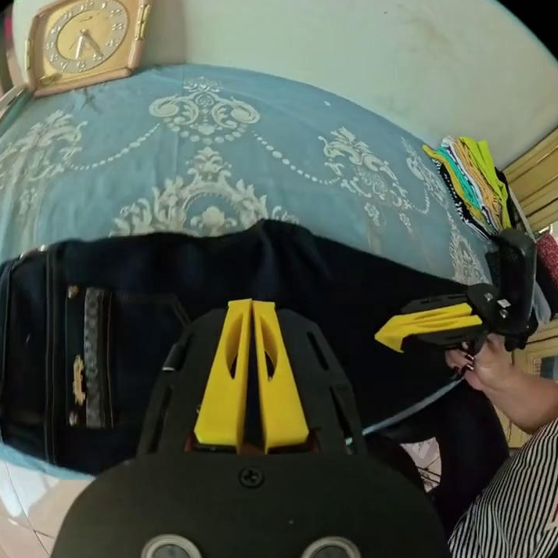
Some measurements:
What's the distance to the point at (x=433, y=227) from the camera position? ~66.4 cm
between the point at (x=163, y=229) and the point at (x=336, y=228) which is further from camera The point at (x=336, y=228)
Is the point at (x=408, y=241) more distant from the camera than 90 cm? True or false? False
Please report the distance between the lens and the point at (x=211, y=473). ~3.9 cm
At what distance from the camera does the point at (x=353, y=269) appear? ~40.2 cm
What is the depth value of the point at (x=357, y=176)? ~58.3 cm
